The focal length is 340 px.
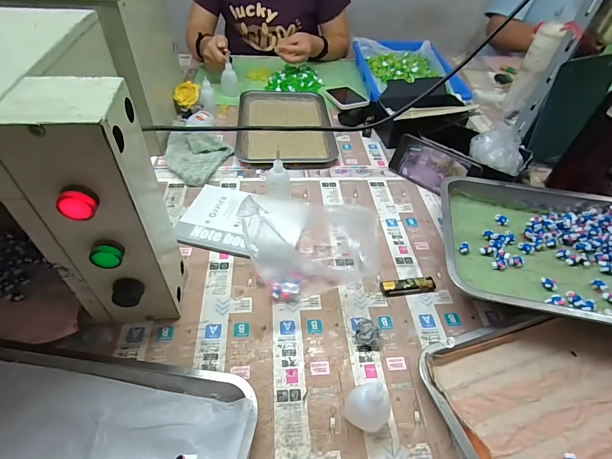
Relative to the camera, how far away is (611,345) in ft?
1.449

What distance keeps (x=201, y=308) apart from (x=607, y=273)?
0.584 m

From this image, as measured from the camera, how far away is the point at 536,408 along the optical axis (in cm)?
39.2

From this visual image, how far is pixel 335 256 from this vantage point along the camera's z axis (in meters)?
0.528

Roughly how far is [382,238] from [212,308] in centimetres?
28.9

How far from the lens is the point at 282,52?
86.8 centimetres

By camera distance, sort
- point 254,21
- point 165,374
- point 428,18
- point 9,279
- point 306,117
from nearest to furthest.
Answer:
1. point 165,374
2. point 9,279
3. point 306,117
4. point 254,21
5. point 428,18

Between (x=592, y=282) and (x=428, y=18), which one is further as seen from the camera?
(x=428, y=18)

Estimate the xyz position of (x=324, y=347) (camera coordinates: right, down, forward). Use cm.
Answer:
(2.3, 14.8, 42.6)

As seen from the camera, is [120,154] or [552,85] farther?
[552,85]

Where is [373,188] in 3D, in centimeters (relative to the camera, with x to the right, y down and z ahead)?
(12.9, -7.7, 64.8)

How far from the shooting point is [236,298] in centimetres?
46.7

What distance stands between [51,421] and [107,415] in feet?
0.185

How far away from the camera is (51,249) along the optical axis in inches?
12.87

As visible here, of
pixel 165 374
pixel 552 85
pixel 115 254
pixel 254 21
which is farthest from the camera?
pixel 254 21

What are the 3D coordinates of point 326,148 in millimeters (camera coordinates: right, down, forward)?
(44, -174, 725)

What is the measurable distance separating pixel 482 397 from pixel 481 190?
0.353 meters

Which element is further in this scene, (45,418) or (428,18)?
(428,18)

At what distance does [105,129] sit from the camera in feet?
0.827

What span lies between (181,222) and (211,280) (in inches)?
4.96

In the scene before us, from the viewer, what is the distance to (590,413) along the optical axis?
38.9cm

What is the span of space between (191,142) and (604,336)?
73.8cm

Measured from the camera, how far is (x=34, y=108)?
0.253 metres
